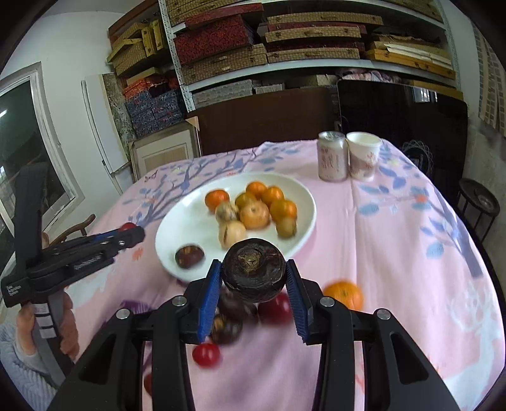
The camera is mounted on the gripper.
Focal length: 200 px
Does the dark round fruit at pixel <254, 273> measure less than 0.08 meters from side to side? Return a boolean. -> True
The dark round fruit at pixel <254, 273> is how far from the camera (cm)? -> In camera coordinates, the dark round fruit at pixel <254, 273> has a depth of 11.6 centimeters.
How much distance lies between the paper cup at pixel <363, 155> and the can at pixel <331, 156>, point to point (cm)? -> A straight line from the paper cup at pixel <363, 155> to the can at pixel <331, 156> would be 6.3 centimeters long.
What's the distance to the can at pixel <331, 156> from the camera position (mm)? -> Seen from the camera, the can at pixel <331, 156> lies at a depth of 338 millimeters.
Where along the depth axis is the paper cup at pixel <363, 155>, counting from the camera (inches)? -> The depth of the paper cup at pixel <363, 155> is 12.2 inches.
